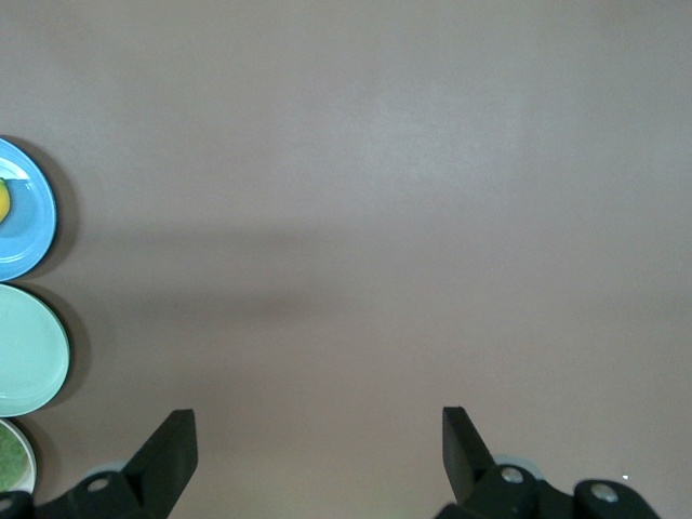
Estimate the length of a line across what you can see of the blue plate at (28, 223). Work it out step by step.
Real size ~ 15.2 cm
Opposite edges: (29, 157), (29, 271)
Size in pixels = 271 - 157 = 114 px
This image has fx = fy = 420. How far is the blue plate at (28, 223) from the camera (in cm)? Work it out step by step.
Distance = focal length * real size / size in pixels = 420 * 15.2 / 114 = 56.0 cm
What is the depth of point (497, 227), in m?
0.583
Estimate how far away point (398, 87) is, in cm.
54.8
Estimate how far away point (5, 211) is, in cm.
54.5
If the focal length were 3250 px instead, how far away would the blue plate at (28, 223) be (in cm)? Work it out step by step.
Distance = focal length * real size / size in pixels = 3250 * 15.2 / 114 = 433.3 cm
